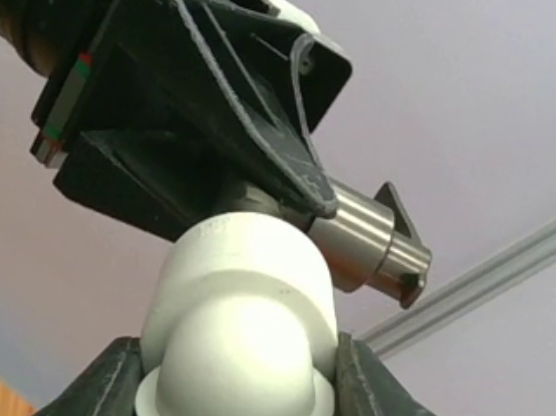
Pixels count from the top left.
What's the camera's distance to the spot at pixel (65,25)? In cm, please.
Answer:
25.4
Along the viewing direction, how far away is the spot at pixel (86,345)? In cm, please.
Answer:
84.7
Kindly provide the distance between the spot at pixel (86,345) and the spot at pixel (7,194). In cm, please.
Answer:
21.0
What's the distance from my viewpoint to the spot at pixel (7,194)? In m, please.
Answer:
0.740
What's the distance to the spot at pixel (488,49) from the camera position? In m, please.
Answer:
0.774
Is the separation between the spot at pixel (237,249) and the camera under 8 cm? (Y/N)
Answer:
N
